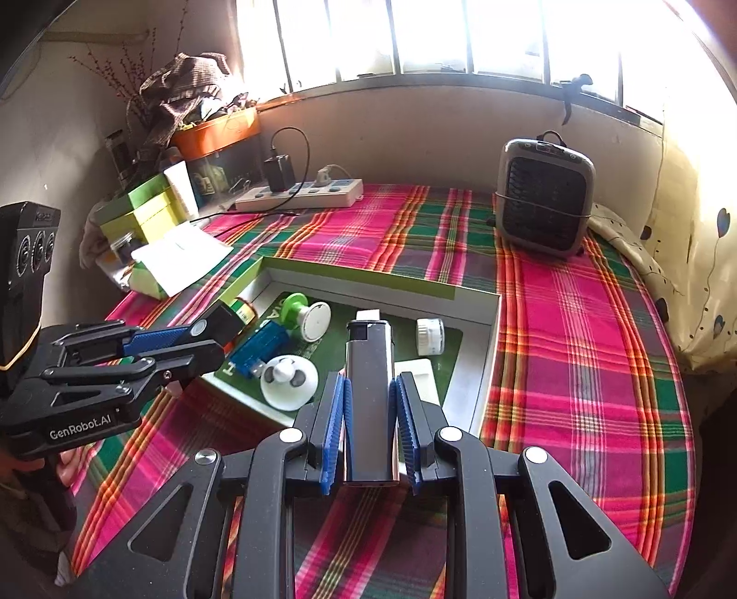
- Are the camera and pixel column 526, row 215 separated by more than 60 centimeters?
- no
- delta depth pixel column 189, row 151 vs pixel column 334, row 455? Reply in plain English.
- The offset in depth of pixel column 189, row 151 relative to pixel column 334, row 455 is 41.9 centimeters.
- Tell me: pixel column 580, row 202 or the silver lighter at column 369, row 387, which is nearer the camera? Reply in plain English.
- Looking at pixel column 580, row 202 and the silver lighter at column 369, row 387, the camera sits closer to the silver lighter at column 369, row 387.
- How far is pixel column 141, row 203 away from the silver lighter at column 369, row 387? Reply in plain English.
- Between pixel column 141, row 203 and the silver lighter at column 369, row 387, the distance is 69.0 centimeters.
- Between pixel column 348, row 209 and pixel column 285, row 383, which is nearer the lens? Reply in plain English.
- Of pixel column 285, row 383 and pixel column 348, row 209, the lower depth value goes to pixel column 285, row 383.
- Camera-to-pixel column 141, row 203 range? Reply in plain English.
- The camera's distance to pixel column 141, row 203 comes out to 47.0 centimeters.
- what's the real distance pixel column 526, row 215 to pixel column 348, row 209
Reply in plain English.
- Measured in 3D, the distance from pixel column 526, row 215 to pixel column 348, row 209 is 26.9 centimeters.
